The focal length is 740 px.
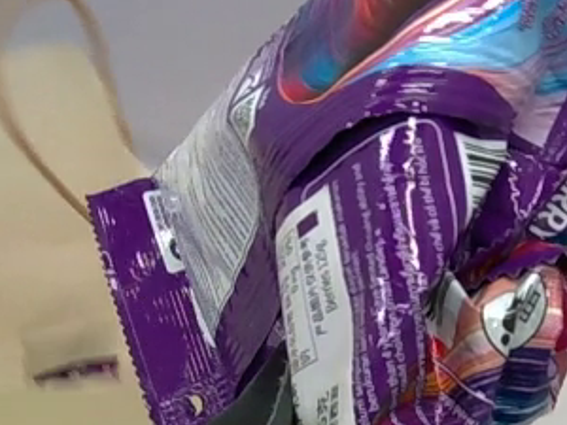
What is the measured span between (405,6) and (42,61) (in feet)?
1.029

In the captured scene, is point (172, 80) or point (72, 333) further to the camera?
point (172, 80)

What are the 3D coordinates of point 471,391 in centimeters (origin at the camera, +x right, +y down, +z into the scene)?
(2.7, 2.6, 10.4)

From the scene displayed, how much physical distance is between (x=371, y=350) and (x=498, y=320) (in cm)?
2.1

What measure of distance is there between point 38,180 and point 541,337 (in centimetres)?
37.0

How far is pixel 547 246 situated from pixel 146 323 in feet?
0.372

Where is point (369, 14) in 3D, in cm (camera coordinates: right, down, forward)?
(1.5, -3.3, 12.7)

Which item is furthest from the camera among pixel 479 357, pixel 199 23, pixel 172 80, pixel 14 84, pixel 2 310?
pixel 172 80

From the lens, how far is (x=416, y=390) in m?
0.100

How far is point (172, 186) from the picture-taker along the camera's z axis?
19.1 cm

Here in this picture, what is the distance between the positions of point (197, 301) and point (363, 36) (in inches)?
3.29

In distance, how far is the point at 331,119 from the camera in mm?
118

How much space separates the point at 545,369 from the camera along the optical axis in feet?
0.373

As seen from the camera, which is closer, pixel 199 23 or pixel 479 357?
pixel 479 357

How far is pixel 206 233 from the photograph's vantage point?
173mm

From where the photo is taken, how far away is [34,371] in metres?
0.535

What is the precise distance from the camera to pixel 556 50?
0.111 m

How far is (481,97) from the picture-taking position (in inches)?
4.28

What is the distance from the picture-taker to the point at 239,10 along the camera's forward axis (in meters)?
0.557

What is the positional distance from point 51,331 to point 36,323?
0.013 meters

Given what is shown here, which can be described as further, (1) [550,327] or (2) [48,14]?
(2) [48,14]

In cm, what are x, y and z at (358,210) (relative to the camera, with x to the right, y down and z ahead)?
(1.1, 0.0, 10.6)

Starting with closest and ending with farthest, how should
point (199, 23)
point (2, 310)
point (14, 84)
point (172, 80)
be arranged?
point (14, 84) < point (2, 310) < point (199, 23) < point (172, 80)
